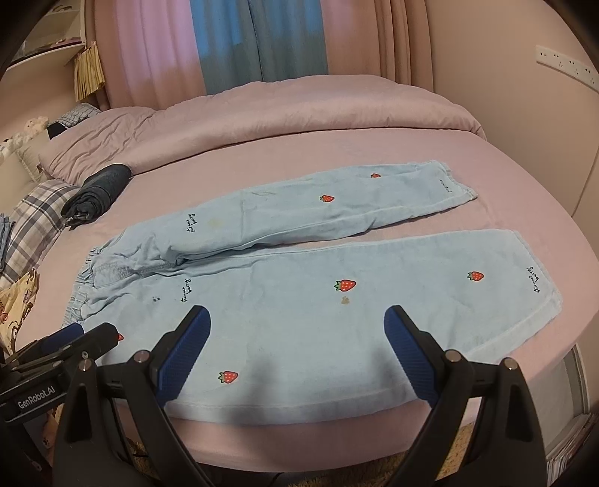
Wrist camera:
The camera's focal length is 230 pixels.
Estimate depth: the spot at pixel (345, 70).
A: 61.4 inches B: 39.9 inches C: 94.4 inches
B
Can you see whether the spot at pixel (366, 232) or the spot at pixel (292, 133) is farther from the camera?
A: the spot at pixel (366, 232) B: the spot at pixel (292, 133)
B
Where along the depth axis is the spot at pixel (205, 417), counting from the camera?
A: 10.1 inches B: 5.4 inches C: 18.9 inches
B
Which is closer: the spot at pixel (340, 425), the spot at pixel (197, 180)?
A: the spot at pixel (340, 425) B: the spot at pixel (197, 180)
A
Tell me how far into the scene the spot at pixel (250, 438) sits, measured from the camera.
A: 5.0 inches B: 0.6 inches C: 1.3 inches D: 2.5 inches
A
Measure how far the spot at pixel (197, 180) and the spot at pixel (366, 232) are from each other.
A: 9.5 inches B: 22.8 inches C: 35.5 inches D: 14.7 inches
D
